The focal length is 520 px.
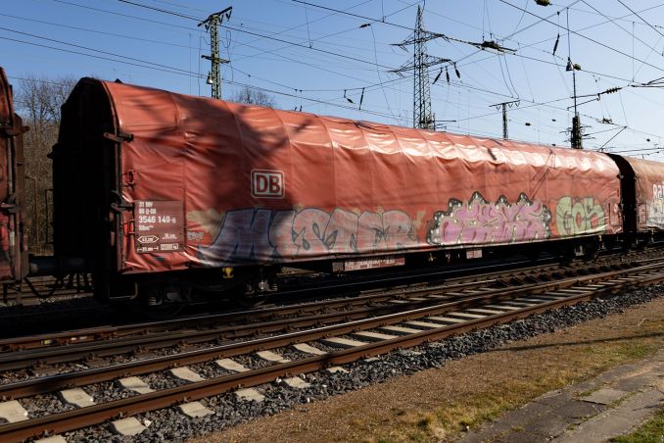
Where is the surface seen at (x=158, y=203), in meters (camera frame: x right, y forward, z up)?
(-2.82, 8.38, 0.29)

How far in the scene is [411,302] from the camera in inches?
417

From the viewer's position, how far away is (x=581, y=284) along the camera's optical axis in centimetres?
1324

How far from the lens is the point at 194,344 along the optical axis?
7930 millimetres

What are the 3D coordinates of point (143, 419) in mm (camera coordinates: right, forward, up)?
(-1863, 5109, -1959)

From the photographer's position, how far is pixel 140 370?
6422 millimetres

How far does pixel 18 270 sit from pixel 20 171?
140 centimetres

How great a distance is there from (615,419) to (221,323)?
6392 millimetres

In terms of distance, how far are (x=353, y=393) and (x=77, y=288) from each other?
18.6ft

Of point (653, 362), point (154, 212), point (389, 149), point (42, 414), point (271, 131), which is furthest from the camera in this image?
point (389, 149)

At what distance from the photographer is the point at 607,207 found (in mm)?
18469

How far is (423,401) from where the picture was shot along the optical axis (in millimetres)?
5383

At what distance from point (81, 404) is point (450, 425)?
3837 mm

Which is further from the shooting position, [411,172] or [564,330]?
[411,172]

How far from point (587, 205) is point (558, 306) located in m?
8.38

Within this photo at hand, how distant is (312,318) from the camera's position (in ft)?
30.2

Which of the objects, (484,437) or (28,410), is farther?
(28,410)

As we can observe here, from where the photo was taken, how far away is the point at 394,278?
1503cm

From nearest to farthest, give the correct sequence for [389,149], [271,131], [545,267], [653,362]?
1. [653,362]
2. [271,131]
3. [389,149]
4. [545,267]

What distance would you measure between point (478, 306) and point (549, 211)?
6.53m

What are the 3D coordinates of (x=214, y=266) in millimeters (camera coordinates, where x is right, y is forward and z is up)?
(-2042, 9023, -778)

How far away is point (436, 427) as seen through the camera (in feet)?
15.0
